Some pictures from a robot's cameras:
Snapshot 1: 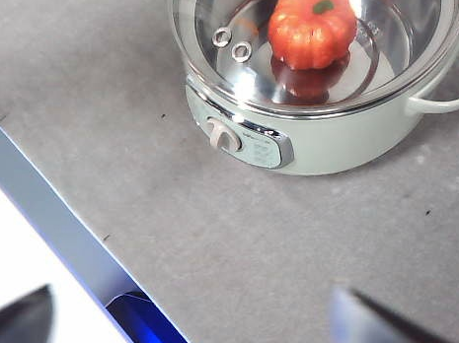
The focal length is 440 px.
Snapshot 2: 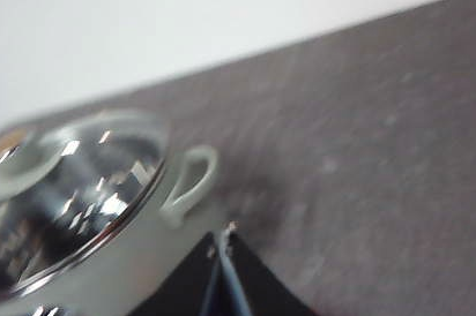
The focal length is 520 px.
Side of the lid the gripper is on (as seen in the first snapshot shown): left
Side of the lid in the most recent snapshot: left.
